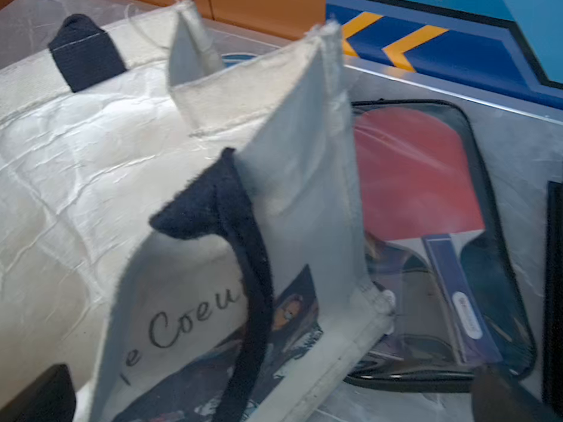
Guess how far the spot at 451,129 is from the lens. Measure in centimeters. Just the number.
44.4
Guess how far the spot at 464,289 is from the lens. Measure in centimeters. Just the number.
36.7
Guess how far the spot at 508,299 is from the lens. Measure in centimeters. Just the number.
35.6
